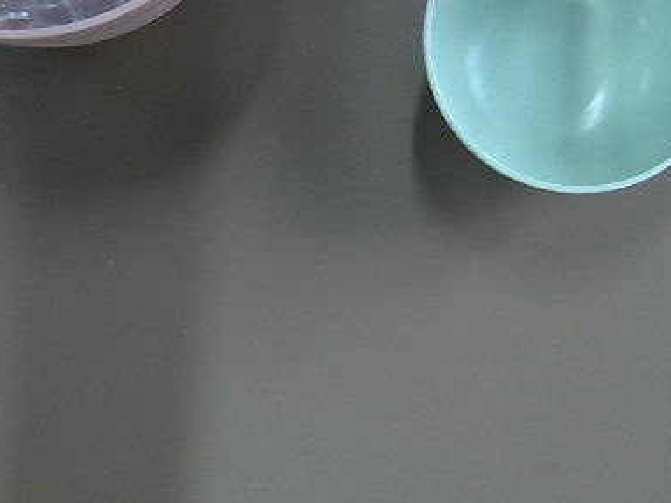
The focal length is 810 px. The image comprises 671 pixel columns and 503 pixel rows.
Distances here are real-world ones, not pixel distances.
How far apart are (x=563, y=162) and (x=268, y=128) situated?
5.71 inches

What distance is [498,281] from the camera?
0.410 meters

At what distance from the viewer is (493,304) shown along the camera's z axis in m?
0.409

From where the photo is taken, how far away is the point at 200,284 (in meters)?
0.406

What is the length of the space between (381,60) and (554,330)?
16.2cm

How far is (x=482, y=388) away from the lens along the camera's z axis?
0.407 meters

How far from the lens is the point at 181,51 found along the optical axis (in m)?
0.410

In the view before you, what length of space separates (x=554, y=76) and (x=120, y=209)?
0.743ft

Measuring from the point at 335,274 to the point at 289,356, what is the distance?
0.047m

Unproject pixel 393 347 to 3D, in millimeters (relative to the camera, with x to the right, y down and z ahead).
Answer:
(29, 49, 407)

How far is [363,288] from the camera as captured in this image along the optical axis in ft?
1.338

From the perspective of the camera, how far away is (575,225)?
41.2cm

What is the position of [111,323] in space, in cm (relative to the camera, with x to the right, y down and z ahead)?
(-11.3, 3.6, 40.4)

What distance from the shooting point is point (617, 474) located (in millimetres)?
407

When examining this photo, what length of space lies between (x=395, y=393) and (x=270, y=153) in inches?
5.36

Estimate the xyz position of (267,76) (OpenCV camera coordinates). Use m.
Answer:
(-0.035, -0.088, 0.411)

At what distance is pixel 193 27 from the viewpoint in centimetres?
41.1

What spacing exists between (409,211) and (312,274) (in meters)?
0.058
